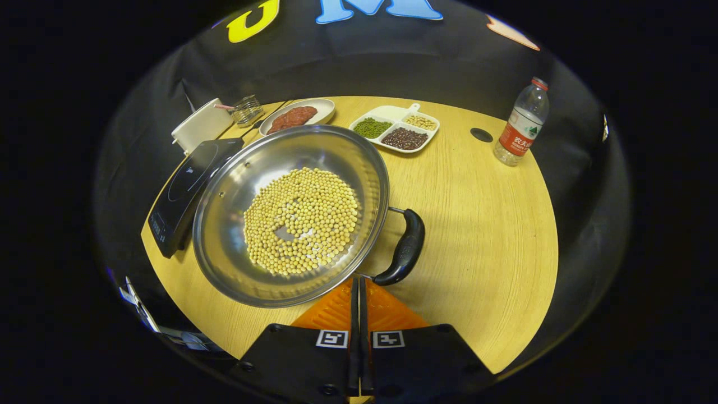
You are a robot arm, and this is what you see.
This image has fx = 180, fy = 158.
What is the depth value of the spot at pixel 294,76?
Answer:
~44.4 cm
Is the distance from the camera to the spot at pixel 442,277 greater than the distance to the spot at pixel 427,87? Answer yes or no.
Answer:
no
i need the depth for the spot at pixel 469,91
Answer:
~33.5 cm
